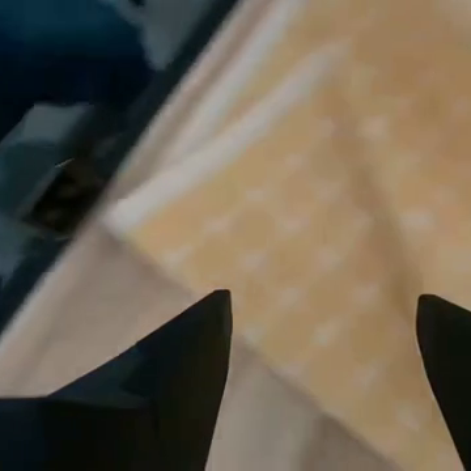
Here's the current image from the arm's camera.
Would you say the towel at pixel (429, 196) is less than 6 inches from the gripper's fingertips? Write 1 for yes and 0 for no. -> 0
